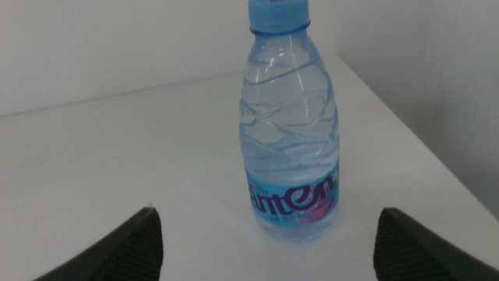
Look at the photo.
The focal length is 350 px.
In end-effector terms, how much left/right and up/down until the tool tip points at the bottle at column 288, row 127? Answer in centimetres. Right 1.6cm, up 0.5cm
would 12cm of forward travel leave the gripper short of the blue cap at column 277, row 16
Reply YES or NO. NO
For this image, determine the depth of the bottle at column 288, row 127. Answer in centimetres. 20.8cm
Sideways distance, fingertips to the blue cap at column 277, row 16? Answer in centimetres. Right 0.8cm
